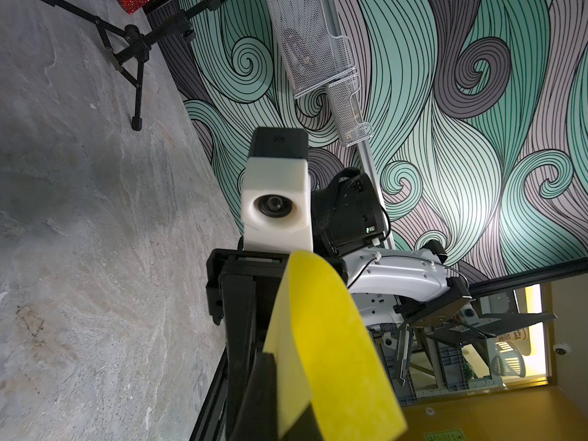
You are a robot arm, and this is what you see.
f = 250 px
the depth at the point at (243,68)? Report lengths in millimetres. 670 mm
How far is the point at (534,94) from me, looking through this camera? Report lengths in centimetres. 66.6 cm
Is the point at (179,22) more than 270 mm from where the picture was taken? yes
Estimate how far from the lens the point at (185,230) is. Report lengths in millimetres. 483 mm
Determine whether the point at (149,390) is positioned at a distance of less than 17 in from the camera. yes
